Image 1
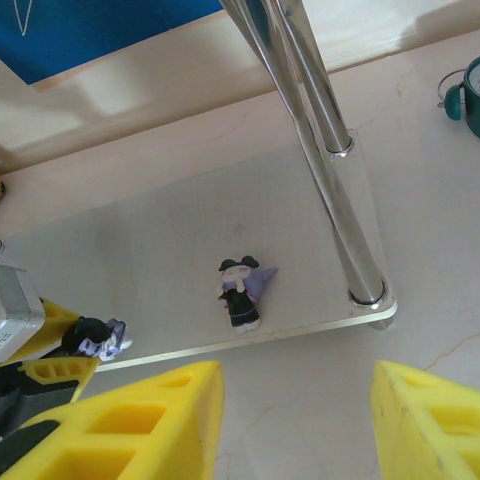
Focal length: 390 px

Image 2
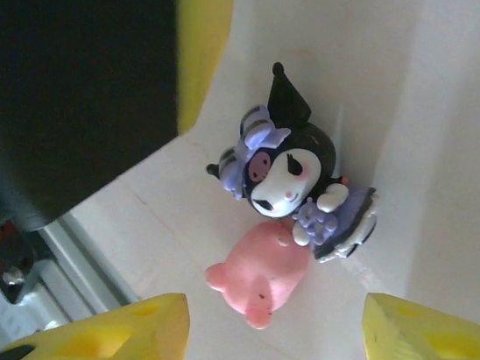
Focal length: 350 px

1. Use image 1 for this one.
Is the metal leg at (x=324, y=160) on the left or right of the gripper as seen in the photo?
right
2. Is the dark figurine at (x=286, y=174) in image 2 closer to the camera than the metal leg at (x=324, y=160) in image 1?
Yes
